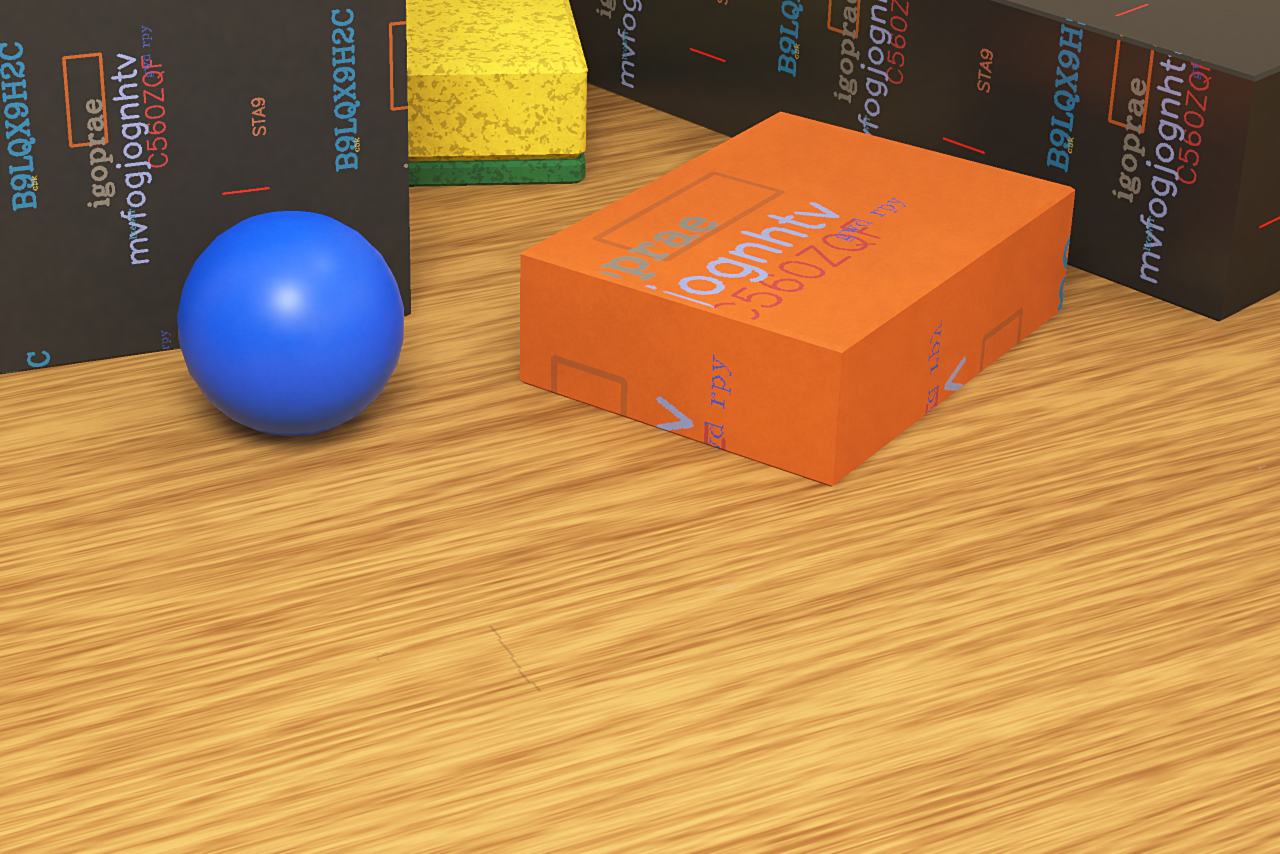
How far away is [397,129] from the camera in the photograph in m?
0.531

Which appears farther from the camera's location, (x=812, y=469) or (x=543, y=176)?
(x=543, y=176)

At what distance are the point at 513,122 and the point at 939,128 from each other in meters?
0.099

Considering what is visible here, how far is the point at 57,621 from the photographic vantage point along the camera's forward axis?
1.451ft

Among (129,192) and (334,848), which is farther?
(129,192)

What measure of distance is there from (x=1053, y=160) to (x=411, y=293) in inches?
5.68

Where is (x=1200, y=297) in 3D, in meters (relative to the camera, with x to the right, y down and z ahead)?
(0.120, -0.028, 0.560)

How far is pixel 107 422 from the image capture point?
506mm

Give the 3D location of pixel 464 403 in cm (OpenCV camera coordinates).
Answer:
(-3.5, -0.5, 51.7)

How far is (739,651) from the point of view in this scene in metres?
0.439

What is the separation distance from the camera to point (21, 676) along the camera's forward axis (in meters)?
0.427

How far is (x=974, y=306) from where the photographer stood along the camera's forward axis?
0.521 metres

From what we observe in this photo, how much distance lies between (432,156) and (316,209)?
8.3 centimetres

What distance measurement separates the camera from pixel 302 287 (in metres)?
0.478

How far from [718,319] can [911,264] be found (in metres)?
0.045

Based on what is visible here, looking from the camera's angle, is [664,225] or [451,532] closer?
[451,532]

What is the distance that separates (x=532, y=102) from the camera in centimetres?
60.7

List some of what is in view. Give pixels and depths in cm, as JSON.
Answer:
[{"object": "ball", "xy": [291, 323], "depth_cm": 47.7}]
